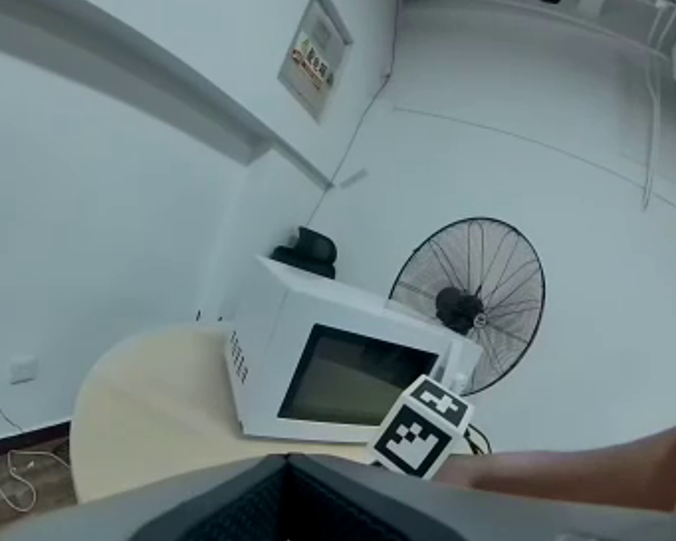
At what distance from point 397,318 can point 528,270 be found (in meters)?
1.002

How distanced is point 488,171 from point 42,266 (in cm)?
214.5

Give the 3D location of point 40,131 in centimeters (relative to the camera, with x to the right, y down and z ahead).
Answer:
(-79.4, -43.1, 55.7)

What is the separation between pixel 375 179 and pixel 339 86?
0.596 m

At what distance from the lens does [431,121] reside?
1853 millimetres

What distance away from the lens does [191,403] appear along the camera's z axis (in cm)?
43.3

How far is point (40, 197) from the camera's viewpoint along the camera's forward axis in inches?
23.90

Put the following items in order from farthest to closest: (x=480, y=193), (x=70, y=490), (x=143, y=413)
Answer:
(x=480, y=193) → (x=70, y=490) → (x=143, y=413)

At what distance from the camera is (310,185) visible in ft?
5.762

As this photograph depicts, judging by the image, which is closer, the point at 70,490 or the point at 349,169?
the point at 70,490

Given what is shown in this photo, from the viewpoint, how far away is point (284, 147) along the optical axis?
142.6 centimetres

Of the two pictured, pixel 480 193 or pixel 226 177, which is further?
pixel 480 193

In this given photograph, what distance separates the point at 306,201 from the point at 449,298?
0.976 m

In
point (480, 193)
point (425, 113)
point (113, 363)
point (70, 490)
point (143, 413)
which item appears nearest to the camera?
point (143, 413)

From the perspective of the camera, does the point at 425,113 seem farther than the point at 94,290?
Yes

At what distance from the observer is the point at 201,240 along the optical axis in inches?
50.65

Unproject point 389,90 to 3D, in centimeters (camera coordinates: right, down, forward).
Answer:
(38.2, -123.0, 195.9)

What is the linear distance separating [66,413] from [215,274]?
0.944 meters

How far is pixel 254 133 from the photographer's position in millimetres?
1323

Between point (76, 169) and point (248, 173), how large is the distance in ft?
2.622

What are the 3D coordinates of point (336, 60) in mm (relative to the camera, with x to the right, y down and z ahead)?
(30, -1165, 1531)

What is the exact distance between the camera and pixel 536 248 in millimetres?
1575

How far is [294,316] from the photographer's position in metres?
0.396
